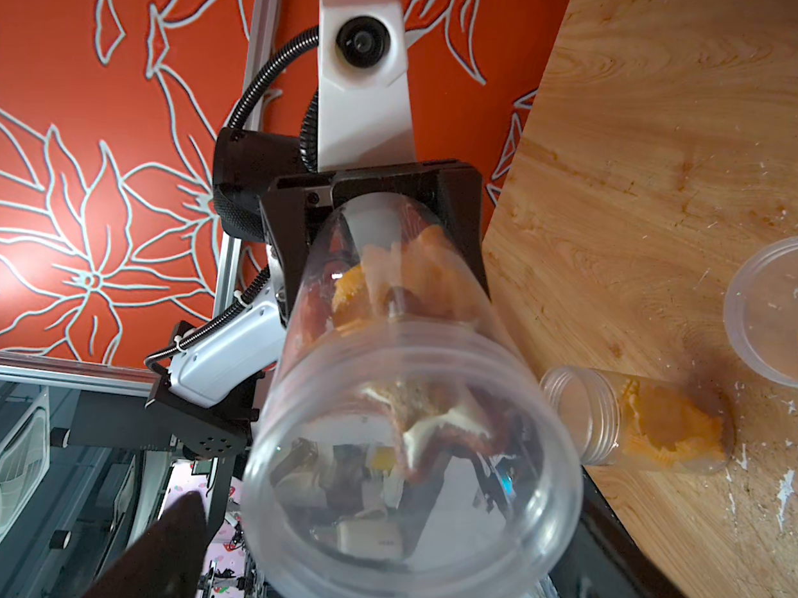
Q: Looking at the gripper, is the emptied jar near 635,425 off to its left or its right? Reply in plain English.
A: To center on the emptied jar near 635,425, the arm must translate right.
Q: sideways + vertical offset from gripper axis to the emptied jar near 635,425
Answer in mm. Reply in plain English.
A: The sideways and vertical offset from the gripper's axis to the emptied jar near 635,425 is 177 mm right and 139 mm down.
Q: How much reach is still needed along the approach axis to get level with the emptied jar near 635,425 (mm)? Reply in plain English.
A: The remaining forward travel before the fingers are even with the emptied jar near 635,425 is 165 mm.
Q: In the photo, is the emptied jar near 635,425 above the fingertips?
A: Yes.
